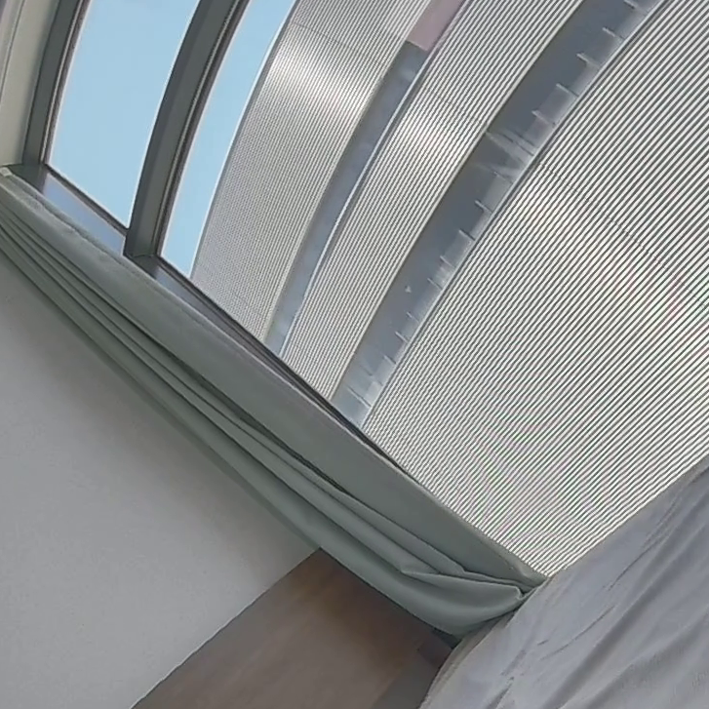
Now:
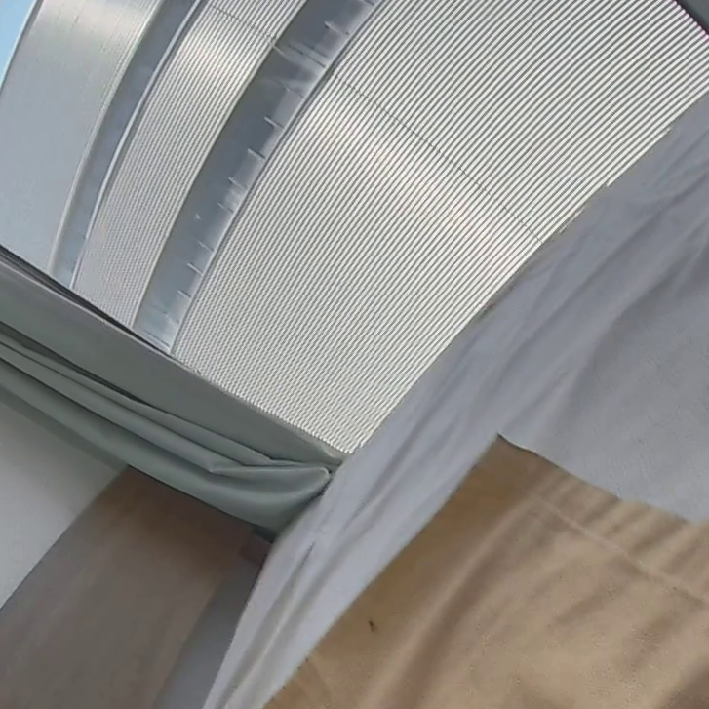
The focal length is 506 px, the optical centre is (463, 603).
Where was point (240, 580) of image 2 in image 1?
[413, 682]
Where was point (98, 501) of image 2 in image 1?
[288, 577]
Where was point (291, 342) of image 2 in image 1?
[501, 458]
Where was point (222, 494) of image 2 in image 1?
[411, 597]
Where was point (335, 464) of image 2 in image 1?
[528, 586]
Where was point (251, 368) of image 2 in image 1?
[457, 476]
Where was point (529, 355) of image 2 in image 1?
out of view
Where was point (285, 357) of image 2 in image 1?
[493, 471]
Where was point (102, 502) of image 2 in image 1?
[293, 579]
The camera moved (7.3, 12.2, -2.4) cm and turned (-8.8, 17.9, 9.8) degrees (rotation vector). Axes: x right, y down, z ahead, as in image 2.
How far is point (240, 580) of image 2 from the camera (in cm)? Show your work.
Same point in image 1: (413, 682)
Lens distortion: too large to triangulate
Estimated depth ≈ 124.9 cm
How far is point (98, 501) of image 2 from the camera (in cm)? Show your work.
Same point in image 1: (288, 577)
Lens distortion: too large to triangulate
Estimated depth ≈ 108.9 cm
